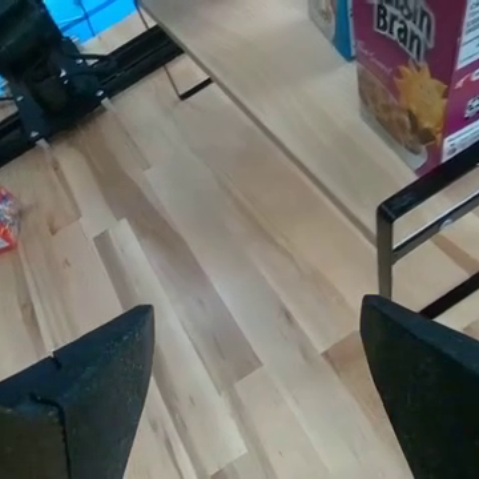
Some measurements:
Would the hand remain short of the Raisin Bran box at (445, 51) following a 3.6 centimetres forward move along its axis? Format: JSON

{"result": true}

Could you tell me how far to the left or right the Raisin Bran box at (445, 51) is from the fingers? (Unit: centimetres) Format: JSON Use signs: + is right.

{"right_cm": 7.5}

